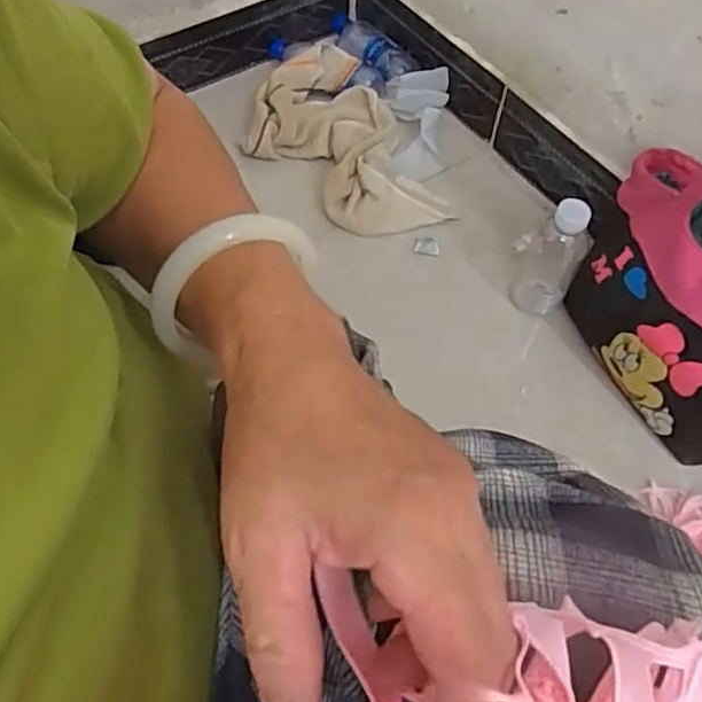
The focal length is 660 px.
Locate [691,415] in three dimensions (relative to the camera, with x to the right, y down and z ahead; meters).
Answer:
(0.328, 0.052, 0.678)

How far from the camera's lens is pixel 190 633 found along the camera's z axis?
0.274 meters

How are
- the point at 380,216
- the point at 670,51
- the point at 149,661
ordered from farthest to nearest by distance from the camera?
the point at 380,216 > the point at 670,51 > the point at 149,661

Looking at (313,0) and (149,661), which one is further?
(313,0)

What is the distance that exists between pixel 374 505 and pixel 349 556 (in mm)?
17

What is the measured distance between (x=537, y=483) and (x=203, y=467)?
0.475ft

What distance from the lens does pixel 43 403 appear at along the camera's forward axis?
0.197 metres

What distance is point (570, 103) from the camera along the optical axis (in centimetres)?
75.0

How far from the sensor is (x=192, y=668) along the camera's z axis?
272 millimetres

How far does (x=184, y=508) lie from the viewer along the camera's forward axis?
0.925 feet

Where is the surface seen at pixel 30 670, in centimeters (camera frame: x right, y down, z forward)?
(-9.3, 8.7, 21.5)

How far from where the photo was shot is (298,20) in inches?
36.26

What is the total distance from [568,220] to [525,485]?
0.417m

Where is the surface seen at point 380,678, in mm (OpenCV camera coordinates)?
(9, 100, 244)

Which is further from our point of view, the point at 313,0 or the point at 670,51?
the point at 313,0

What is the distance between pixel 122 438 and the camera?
0.861 ft

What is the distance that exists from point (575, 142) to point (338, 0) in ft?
1.464

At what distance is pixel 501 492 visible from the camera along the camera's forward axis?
0.315m

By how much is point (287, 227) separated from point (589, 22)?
564 mm

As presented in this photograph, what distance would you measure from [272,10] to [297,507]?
873 mm

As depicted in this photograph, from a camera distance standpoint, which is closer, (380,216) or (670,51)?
(670,51)

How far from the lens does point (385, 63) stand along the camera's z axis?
920mm

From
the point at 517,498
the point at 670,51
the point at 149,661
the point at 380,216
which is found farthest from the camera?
the point at 380,216
